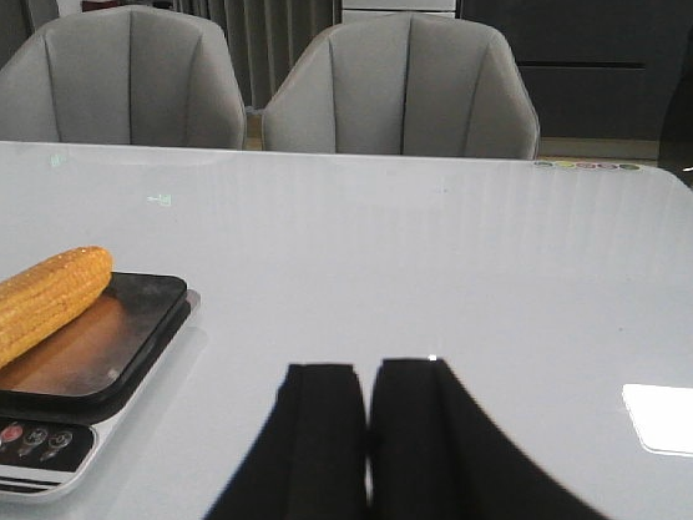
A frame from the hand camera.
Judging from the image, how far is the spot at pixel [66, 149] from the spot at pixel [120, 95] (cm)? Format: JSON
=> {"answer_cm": 31.7}
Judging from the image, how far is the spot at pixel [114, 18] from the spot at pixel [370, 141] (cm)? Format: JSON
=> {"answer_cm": 53.3}
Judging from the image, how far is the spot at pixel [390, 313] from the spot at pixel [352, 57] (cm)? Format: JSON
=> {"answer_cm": 73.0}
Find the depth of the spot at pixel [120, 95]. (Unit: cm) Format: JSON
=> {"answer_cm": 116.8}
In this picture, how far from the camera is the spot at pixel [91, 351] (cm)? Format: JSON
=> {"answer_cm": 38.5}
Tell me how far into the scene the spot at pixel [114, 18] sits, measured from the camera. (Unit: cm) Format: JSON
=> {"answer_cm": 114.6}
